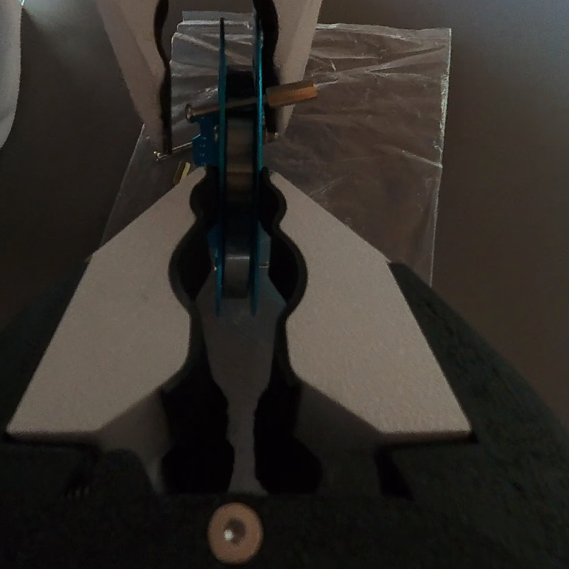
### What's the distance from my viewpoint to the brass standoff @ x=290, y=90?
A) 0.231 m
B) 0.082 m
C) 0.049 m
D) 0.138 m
D)

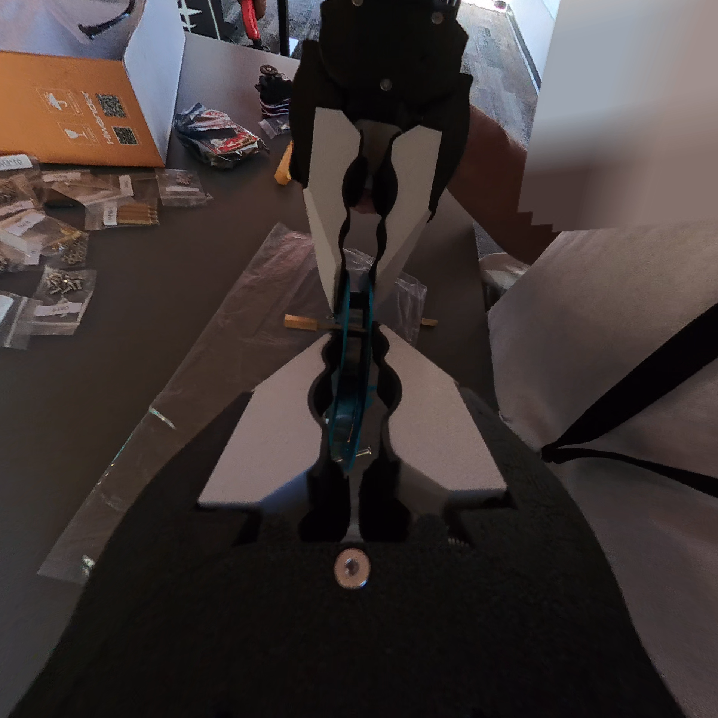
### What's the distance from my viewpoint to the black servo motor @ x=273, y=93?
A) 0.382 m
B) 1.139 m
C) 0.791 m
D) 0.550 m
A)

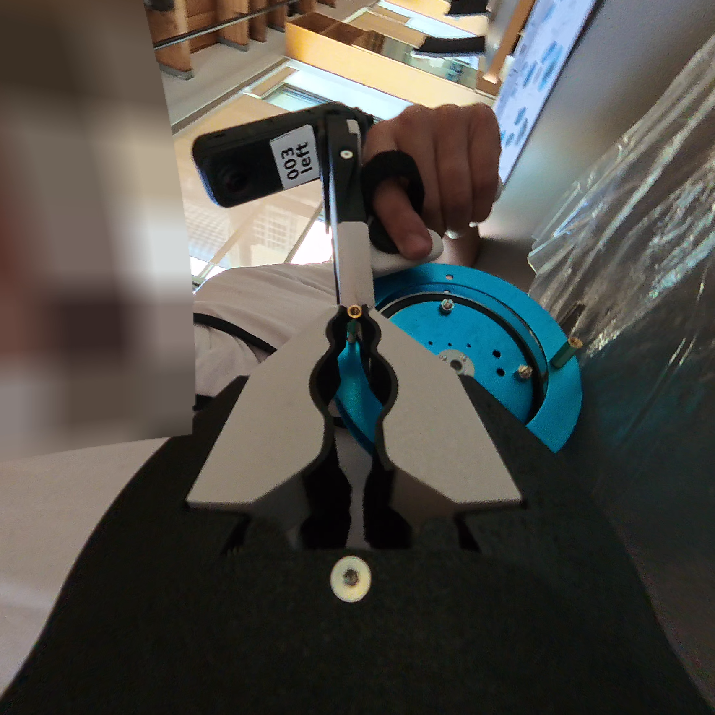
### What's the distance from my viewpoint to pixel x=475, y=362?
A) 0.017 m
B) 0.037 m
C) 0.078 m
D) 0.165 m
D)

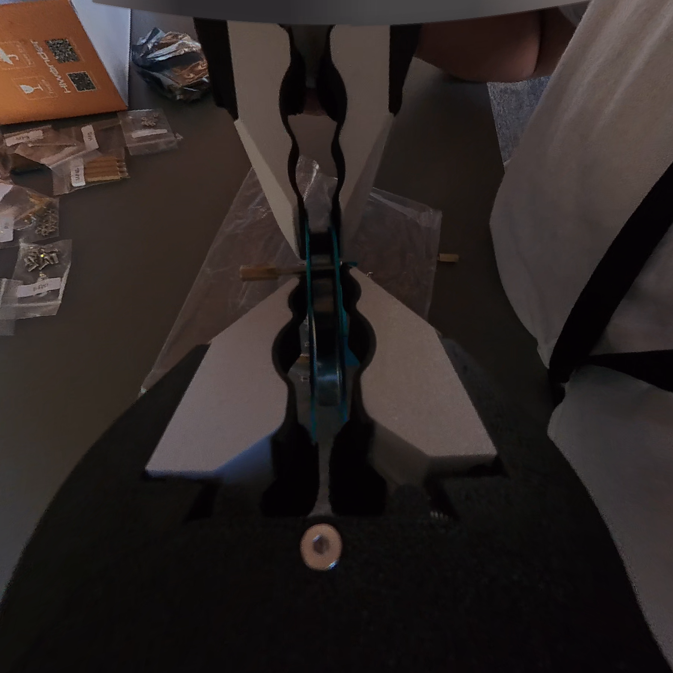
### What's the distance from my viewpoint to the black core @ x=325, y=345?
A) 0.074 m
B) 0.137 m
B)

